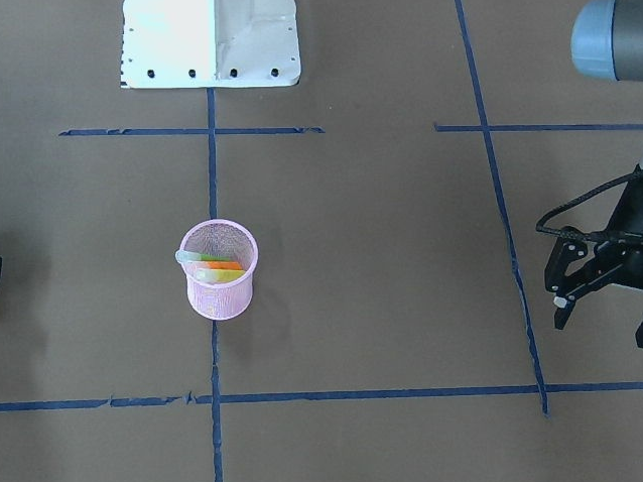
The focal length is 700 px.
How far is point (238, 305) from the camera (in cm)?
86.8
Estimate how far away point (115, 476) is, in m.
0.791
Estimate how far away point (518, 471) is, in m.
0.817
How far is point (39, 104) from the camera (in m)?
1.008
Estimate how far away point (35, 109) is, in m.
1.004
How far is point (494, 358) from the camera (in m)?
0.874
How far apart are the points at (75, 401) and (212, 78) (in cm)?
50.9
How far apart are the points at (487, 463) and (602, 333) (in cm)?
23.9
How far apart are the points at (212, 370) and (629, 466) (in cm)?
50.6
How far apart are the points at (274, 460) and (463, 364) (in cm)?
26.5
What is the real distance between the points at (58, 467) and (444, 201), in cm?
61.4
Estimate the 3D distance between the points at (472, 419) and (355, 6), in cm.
68.7
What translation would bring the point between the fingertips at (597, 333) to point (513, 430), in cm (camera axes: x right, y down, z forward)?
-3.0, 12.0, 14.8
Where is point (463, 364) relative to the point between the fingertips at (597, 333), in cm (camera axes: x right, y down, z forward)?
-8.2, 4.3, 17.6
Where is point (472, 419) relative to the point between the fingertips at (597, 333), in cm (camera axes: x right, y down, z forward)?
-7.9, 10.8, 15.0
